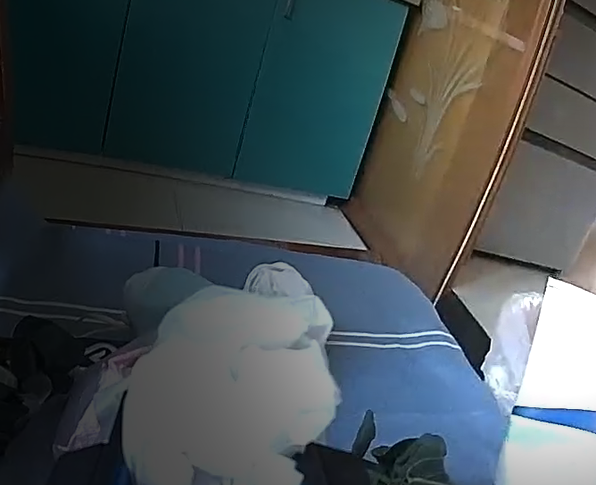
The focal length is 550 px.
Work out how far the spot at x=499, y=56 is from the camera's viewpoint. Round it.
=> 4 feet.
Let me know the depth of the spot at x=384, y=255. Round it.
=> 5 feet.
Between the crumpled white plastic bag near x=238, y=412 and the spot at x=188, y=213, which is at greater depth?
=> The spot at x=188, y=213.
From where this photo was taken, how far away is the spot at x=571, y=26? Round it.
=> 5 feet.
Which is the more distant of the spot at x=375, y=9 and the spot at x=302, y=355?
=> The spot at x=375, y=9.
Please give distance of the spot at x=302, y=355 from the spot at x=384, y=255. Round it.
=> 5 feet.
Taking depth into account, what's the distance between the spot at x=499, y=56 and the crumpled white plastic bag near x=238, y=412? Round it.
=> 4 feet.
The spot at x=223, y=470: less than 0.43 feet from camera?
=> Yes.
